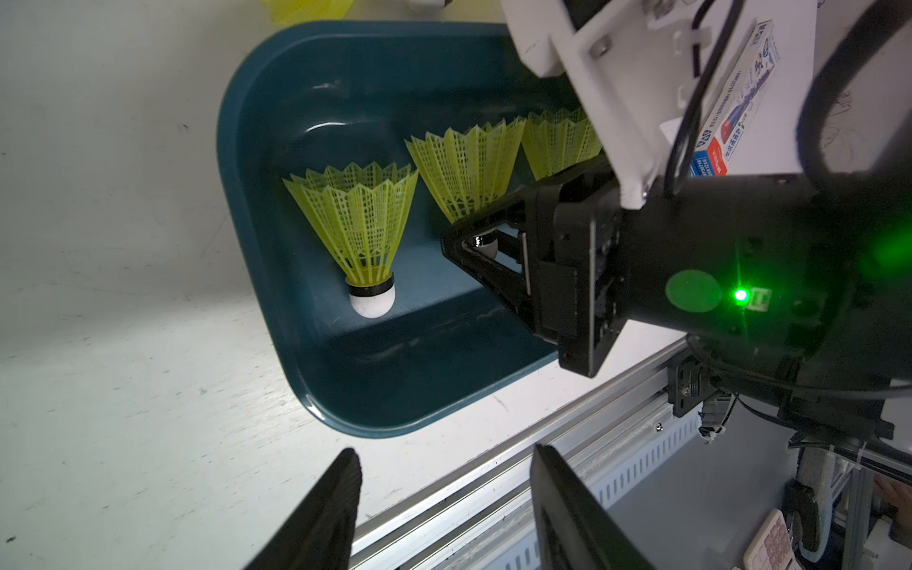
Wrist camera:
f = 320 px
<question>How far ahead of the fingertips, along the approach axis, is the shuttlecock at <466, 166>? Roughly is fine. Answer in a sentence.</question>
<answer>For the fingertips to be even with the shuttlecock at <466, 166>, the arm must advance 11 centimetres.</answer>
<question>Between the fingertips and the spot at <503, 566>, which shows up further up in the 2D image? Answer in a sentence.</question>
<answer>In the 2D image, the fingertips appear further up.</answer>
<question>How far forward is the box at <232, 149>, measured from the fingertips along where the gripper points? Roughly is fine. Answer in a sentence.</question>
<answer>The remaining forward travel before the fingers are even with the box at <232, 149> is 5 centimetres.</answer>
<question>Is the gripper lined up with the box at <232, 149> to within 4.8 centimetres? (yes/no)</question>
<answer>No.</answer>
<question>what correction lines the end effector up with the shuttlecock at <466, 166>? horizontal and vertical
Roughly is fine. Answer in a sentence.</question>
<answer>You point straight at the shuttlecock at <466, 166> after moving 1 centimetre right and 6 centimetres up.</answer>
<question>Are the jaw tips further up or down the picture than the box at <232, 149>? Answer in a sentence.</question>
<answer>The jaw tips are further down in the picture.</answer>
